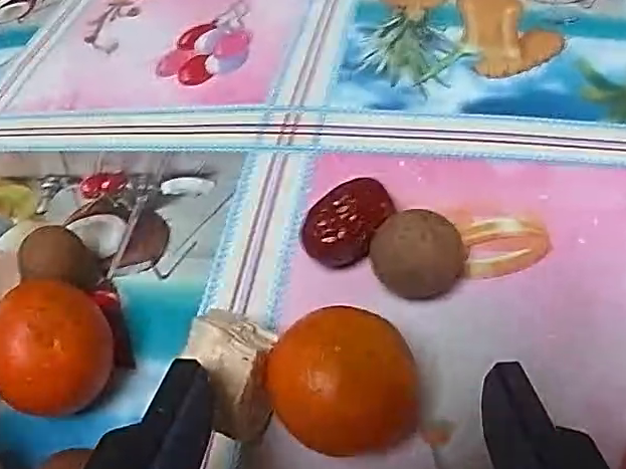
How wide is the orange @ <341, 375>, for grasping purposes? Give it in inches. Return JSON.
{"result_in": 1.2}
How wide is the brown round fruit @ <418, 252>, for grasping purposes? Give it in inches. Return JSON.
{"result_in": 0.9}
